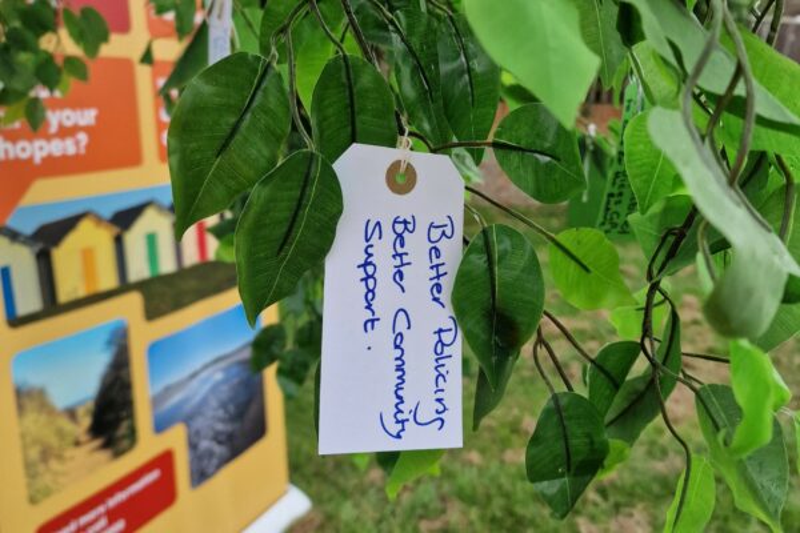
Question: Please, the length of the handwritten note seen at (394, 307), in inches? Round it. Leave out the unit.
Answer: 5

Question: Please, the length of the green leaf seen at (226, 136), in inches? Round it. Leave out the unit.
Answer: 3

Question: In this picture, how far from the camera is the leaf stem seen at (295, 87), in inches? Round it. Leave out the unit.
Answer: 17

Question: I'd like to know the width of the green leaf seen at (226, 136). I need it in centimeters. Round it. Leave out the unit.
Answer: 4

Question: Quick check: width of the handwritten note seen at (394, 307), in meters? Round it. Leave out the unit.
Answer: 0.05

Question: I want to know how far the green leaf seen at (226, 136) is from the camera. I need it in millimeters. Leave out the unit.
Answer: 403

